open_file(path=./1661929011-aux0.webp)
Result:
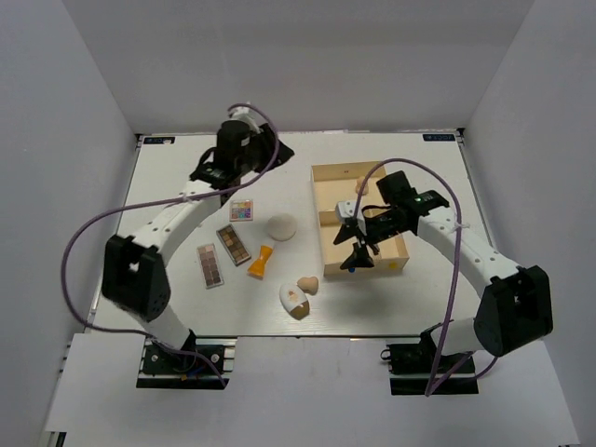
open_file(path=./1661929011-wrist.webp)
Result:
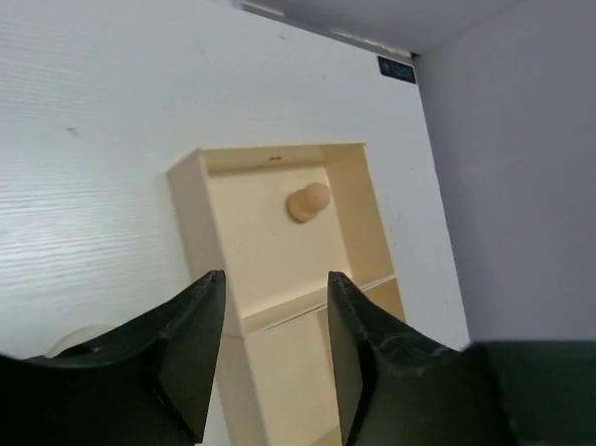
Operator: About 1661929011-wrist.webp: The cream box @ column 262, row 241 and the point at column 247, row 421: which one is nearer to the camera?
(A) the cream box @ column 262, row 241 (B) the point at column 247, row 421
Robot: (B)
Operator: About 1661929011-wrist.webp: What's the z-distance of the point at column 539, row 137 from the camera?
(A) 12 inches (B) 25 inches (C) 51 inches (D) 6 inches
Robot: (B)
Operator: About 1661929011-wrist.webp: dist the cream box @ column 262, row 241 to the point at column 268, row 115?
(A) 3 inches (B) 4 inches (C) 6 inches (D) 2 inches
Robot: (C)
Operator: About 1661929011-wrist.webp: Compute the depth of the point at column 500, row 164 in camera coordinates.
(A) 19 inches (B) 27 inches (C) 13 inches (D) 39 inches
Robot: (B)
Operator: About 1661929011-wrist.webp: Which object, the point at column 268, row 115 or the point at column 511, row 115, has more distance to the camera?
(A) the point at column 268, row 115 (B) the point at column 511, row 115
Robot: (B)
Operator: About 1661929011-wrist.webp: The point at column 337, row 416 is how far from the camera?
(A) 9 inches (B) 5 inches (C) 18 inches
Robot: (C)
